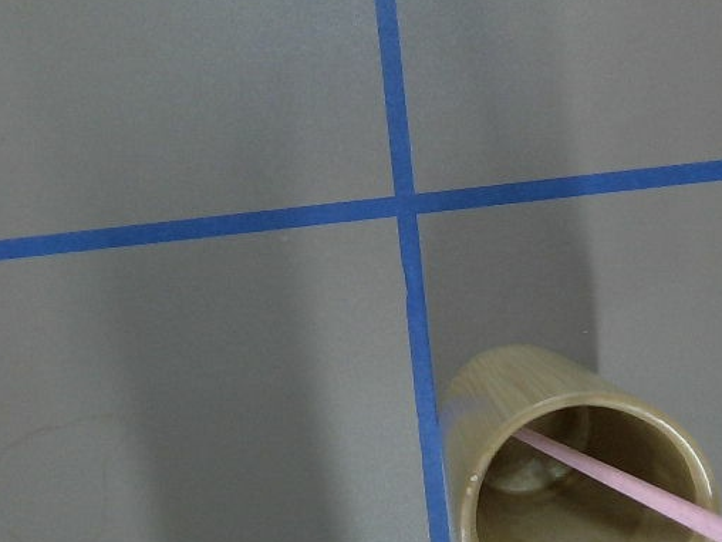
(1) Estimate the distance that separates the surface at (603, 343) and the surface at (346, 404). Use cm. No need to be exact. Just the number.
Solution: 13
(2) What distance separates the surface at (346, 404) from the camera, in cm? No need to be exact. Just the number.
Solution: 33
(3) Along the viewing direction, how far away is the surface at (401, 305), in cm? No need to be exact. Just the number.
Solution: 33
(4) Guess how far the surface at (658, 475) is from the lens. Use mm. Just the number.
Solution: 231
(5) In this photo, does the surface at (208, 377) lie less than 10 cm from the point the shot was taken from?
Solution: No.
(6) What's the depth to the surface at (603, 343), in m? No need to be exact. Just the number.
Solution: 0.32
